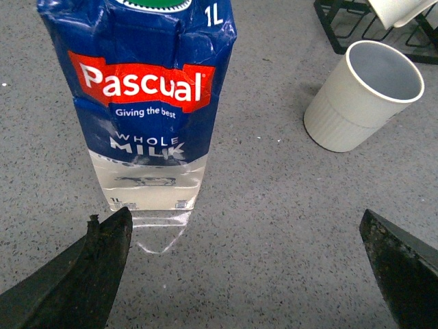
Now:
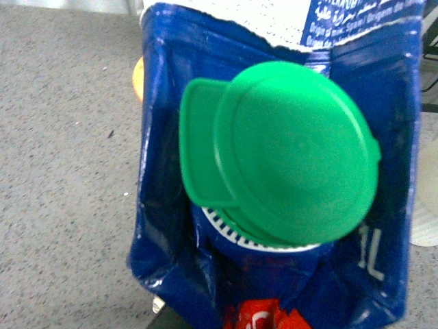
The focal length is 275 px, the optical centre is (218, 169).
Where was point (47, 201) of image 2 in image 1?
[10, 125]
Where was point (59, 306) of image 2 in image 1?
[32, 206]
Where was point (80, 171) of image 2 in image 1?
[40, 100]
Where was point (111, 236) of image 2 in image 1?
[75, 151]
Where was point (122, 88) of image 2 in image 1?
hidden
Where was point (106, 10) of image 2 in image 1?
out of view
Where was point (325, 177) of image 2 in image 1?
out of view
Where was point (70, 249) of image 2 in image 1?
[37, 163]
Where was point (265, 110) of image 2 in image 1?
out of view
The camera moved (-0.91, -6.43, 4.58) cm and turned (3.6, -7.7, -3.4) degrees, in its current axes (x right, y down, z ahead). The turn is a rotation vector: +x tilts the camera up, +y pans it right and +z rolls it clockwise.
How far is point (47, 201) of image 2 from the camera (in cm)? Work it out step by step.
Same point in image 1: (10, 125)
Lens distortion: small
Corrected for the turn = (10, 125) rotated by (-3.6, 7.7, 3.4) degrees = (67, 135)
Parallax in y = 135 - 201 = -66 px
Pixels from centre = 135 - 169 = -34 px
Depth = (focal length * move down - pixels from centre * move ahead) / parallax = (275 * (-6.43) - (-34) * 4.58) / (-66) = (-1768.25 - (-155.72)) / (-66) = -1612.53 / (-66) = 24.4 cm
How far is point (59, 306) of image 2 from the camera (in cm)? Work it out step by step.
Same point in image 1: (32, 206)
Lens distortion: small
Corrected for the turn = (32, 206) rotated by (-3.6, 7.7, 3.4) degrees = (78, 211)
Parallax in y = 211 - 306 = -95 px
Pixels from centre = 211 - 169 = 42 px
Depth = (focal length * move down - pixels from centre * move ahead) / parallax = (275 * (-6.43) - 42 * 4.58) / (-95) = (-1768.25 - 192.36) / (-95) = -1960.61 / (-95) = 20.6 cm
